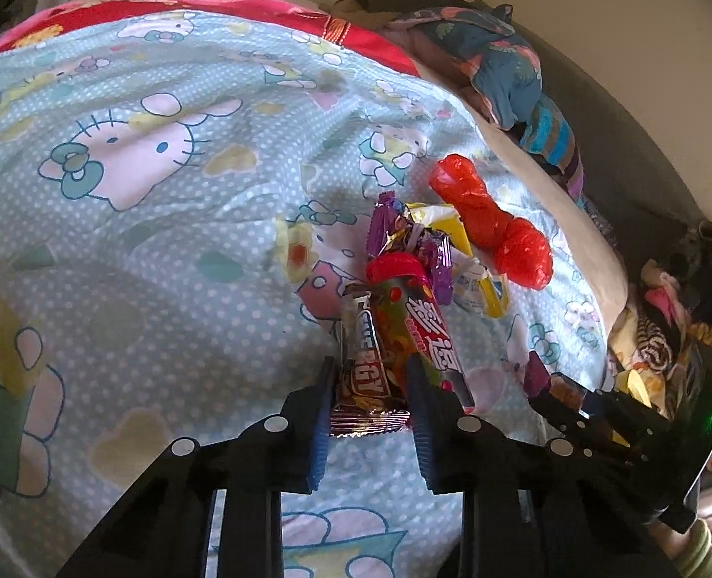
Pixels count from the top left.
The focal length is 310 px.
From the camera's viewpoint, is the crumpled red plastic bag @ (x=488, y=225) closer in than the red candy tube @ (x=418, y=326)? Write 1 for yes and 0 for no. 0
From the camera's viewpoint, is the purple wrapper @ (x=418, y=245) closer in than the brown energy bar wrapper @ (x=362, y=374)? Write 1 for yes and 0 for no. 0
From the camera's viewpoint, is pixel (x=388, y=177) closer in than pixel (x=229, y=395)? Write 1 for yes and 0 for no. 0
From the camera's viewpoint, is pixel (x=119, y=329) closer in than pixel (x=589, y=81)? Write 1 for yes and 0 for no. 1
